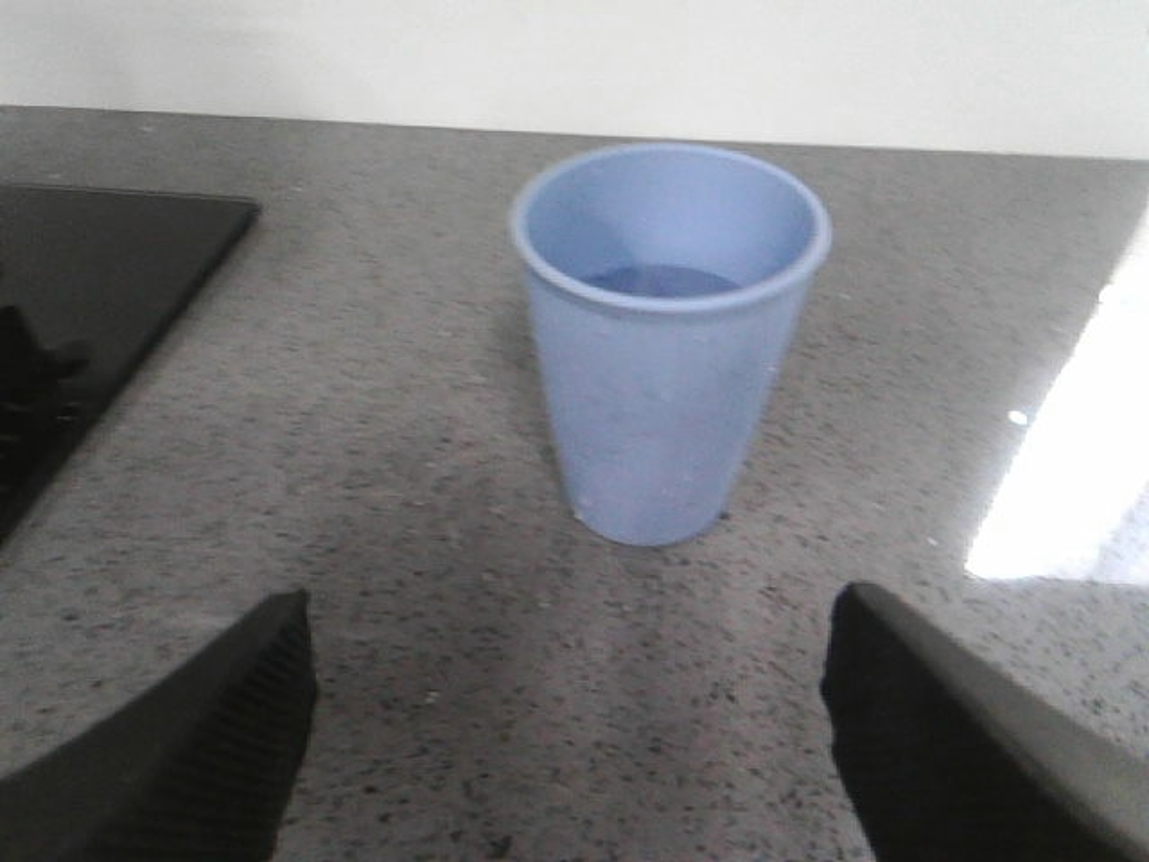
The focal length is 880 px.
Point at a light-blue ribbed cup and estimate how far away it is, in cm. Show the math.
Pixel: (672, 255)
Endpoints: (653, 144), (727, 499)
Span in the image = sqrt((727 - 653)^2 + (499 - 144)^2) = 363 px
Actual span: about 11.2 cm
Distance = focal length * actual span / span in the image = 880 * 11.2 / 363 = 27.2 cm
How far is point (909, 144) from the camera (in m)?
0.48
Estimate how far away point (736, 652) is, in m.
0.26
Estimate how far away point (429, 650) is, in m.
0.26
